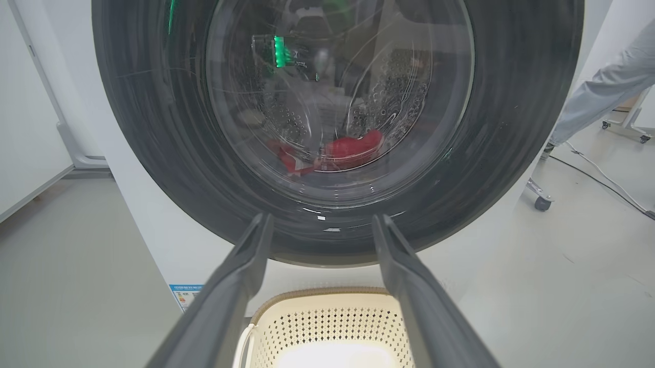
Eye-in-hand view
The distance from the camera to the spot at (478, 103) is 28.1 centimetres.
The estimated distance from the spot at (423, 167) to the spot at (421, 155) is 1.7 centimetres.
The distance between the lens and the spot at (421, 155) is 33.2 centimetres.
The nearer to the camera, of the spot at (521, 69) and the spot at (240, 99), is the spot at (521, 69).
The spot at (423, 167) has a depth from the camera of 33.3 centimetres.
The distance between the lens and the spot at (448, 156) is 31.3 centimetres.
